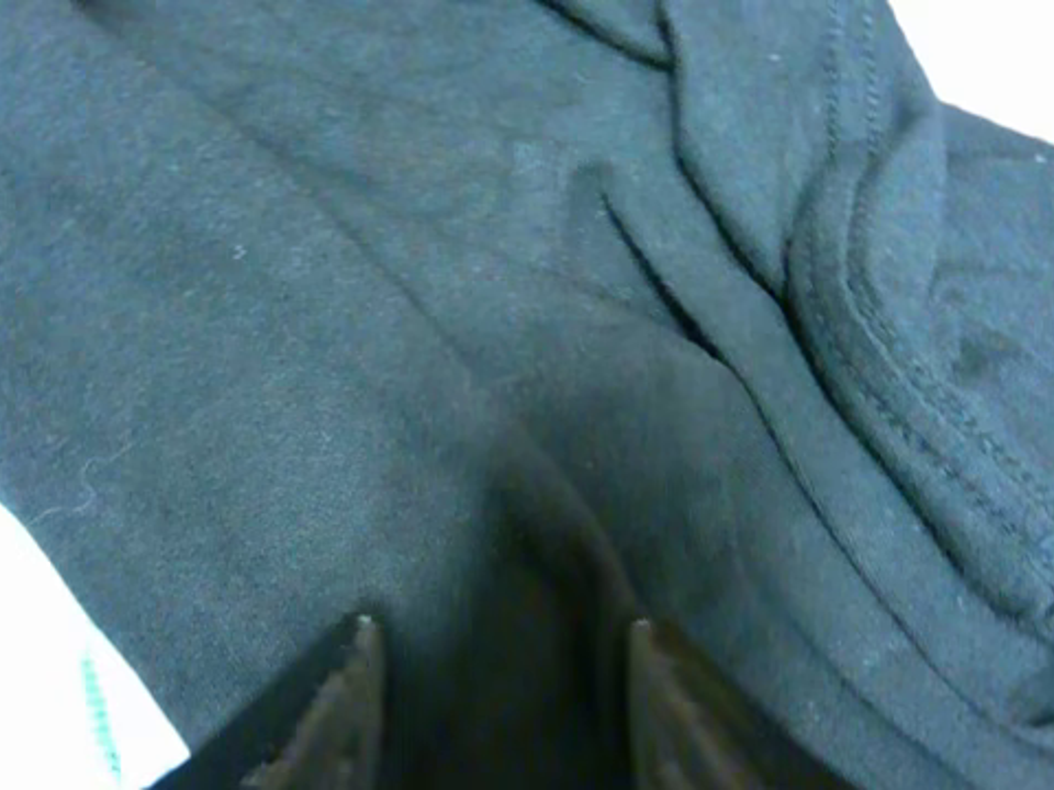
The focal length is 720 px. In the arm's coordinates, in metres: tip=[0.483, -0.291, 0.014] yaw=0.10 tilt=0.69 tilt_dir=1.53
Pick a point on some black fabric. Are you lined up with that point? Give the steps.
Black fabric: pixel (464, 286)
Spot straight below the gripper: (499, 653)
Offset right in the image ≈ -0.006 m
Offset up in the image ≈ 0.053 m
Image right, in the arm's axes = (cos(yaw), sin(yaw)) = (cos(0.10), sin(0.10)) = (0.995, 0.100)
Image up, in the arm's axes = (-sin(yaw), cos(yaw)) = (-0.100, 0.995)
Move = offset right · image right + offset up · image up = -0.006 · (0.995, 0.100) + 0.053 · (-0.100, 0.995) = (-0.011, 0.052) m
New position = tip + move = (0.483, -0.291) + (-0.011, 0.052) = (0.472, -0.239) m
Length of the move = √((-0.011)² + 0.052²) = 0.053 m
Lined up (within 0.02 m)? 0.053 ≥ 0.02, so no
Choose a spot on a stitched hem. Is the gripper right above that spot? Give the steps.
Stitched hem: pixel (925, 374)
Spot straight below the gripper: (499, 653)
Offset right in the image ≈ 0.059 m
Offset up in the image ≈ 0.038 m
Image right, in the arm's axes = (cos(yaw), sin(yaw)) = (cos(0.10), sin(0.10)) = (0.995, 0.100)
Image up, in the arm's axes = (-sin(yaw), cos(yaw)) = (-0.100, 0.995)
Move = offset right · image right + offset up · image up = 0.059 · (0.995, 0.100) + 0.038 · (-0.100, 0.995) = (0.055, 0.044) m
New position = tip + move = (0.483, -0.291) + (0.055, 0.044) = (0.538, -0.247) m
Length of the move = √(0.055² + 0.044²) = 0.070 m
Lined up (within 0.02 m)? 0.070 ≥ 0.02, so no
